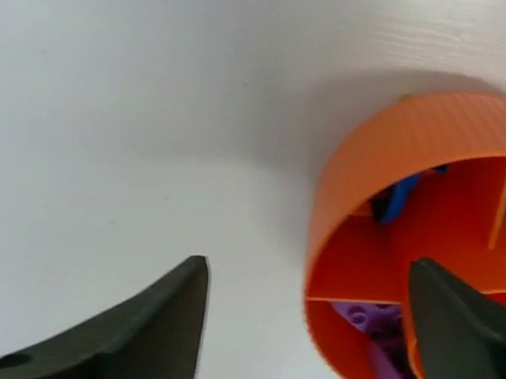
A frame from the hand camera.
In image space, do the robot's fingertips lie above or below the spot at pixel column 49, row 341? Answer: above
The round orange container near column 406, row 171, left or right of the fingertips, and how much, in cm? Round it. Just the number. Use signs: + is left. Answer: -4
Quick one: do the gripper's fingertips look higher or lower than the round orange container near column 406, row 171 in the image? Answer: lower
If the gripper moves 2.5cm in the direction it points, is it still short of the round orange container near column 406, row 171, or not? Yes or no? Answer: yes
